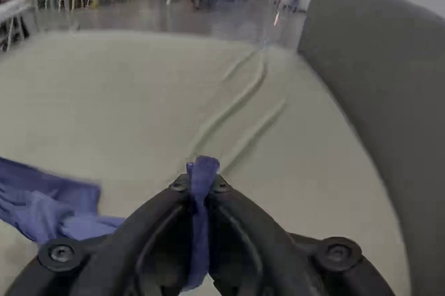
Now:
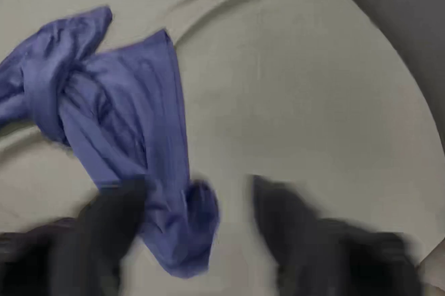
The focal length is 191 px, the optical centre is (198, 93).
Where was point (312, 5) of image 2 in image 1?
[299, 149]
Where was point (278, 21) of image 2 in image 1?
[261, 190]
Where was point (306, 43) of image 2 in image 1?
[283, 213]
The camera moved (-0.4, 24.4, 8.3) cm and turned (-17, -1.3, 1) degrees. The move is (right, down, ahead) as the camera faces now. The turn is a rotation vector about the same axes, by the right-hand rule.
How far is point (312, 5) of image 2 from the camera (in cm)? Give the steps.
Match in image 1: (299, 149)
Lens distortion: too large to triangulate
Estimated depth ≈ 42.4 cm
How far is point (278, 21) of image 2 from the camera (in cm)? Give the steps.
Match in image 1: (261, 190)
Lens distortion: too large to triangulate
Estimated depth ≈ 34.9 cm
